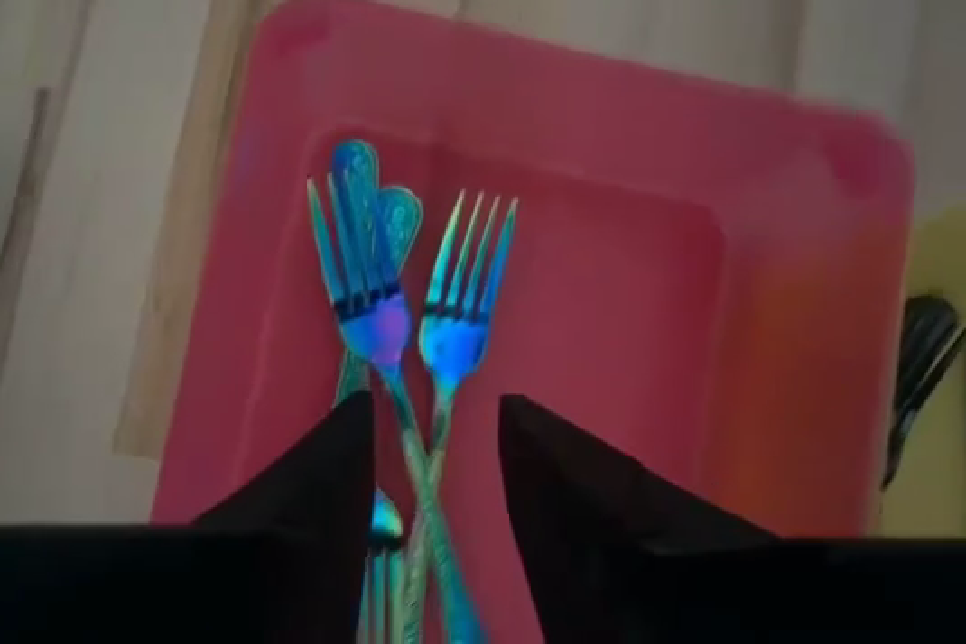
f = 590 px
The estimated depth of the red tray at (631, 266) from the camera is 0.23m.
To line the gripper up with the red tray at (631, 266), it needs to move 0.08m to the right.
